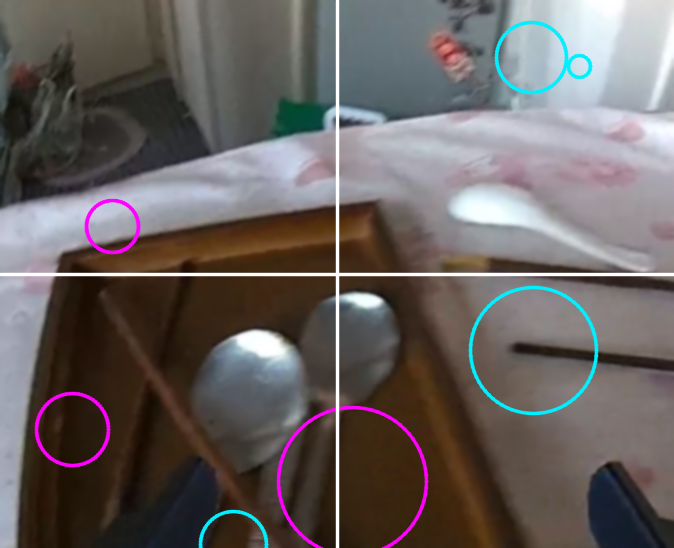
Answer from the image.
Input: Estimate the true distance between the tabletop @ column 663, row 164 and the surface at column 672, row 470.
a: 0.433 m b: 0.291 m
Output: b
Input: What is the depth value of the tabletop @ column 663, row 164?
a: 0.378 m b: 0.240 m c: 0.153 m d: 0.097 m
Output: a
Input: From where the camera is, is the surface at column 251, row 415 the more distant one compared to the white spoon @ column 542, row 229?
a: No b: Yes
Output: a
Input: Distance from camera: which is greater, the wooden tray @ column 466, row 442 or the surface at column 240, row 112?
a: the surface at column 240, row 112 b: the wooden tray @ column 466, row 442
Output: a
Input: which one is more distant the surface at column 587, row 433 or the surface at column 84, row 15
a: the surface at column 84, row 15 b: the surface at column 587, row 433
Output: a
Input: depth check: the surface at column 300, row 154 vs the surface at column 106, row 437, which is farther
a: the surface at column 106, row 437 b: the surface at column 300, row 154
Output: b
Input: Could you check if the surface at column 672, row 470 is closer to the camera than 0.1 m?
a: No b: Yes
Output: a
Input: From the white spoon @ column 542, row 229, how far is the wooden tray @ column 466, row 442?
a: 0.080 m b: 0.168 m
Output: b
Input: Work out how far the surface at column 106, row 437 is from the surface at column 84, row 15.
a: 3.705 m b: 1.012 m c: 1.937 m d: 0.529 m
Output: c
